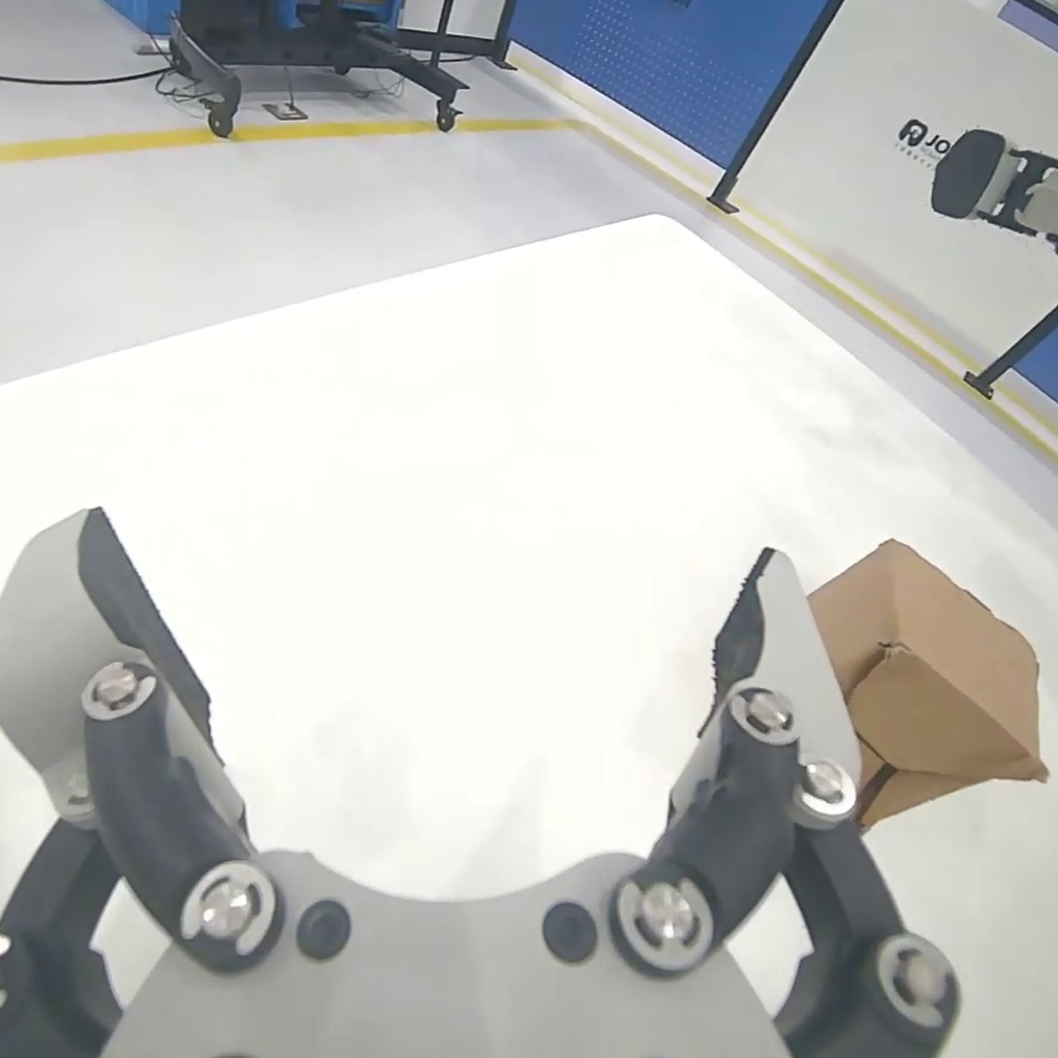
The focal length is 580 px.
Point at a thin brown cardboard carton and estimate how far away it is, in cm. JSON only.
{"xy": [940, 685], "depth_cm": 20.2}
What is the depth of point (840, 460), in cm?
43.9
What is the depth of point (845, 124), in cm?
222.2
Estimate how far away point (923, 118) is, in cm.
204.1
